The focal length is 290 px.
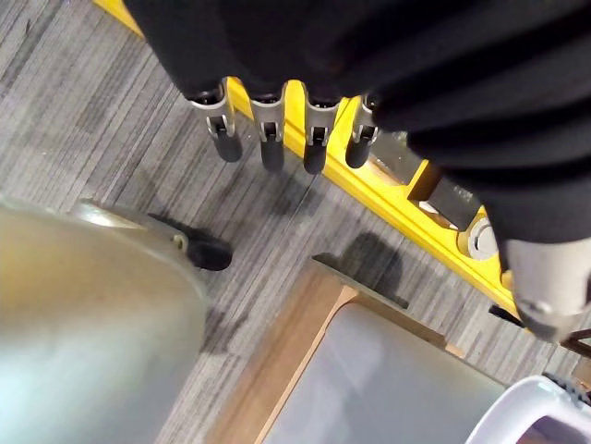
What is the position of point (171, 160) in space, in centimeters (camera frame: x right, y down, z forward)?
(-23.3, -13.8, 51.5)

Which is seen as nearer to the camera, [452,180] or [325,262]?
[452,180]

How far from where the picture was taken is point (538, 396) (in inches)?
9.11

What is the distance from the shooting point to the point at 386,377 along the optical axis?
0.337 m

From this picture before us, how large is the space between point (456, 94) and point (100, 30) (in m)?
0.620

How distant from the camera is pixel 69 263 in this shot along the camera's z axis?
173mm

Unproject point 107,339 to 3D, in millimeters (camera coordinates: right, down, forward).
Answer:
(-113, 59, 167)

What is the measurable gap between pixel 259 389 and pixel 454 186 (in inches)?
19.20

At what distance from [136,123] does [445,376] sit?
578 millimetres

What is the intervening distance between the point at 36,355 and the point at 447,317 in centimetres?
90.7

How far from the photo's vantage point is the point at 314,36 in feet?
0.185

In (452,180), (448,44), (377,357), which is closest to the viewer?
(448,44)

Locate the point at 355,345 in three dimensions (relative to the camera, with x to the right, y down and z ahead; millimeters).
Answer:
(75, 151, 402)

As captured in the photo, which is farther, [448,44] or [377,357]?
[377,357]

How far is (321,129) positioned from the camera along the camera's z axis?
14.8cm

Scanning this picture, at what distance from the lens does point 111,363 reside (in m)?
0.167

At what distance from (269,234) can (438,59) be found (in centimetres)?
55.9

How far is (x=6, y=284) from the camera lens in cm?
13.8

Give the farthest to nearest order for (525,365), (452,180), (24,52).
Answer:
(525,365) → (24,52) → (452,180)

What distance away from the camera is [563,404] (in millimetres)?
224

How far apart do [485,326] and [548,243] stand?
1.036m

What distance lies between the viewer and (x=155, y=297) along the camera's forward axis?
0.214 m

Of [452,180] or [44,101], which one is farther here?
[44,101]
